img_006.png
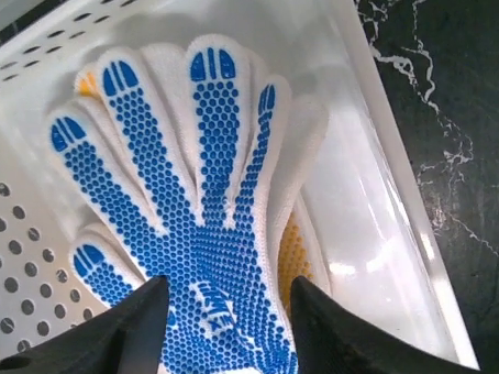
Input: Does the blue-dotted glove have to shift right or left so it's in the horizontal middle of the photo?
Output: right
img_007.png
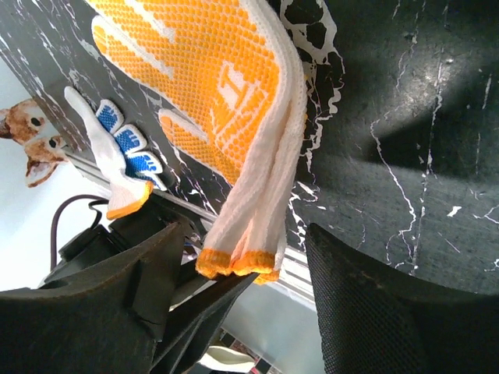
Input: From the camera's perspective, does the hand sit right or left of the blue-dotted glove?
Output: right
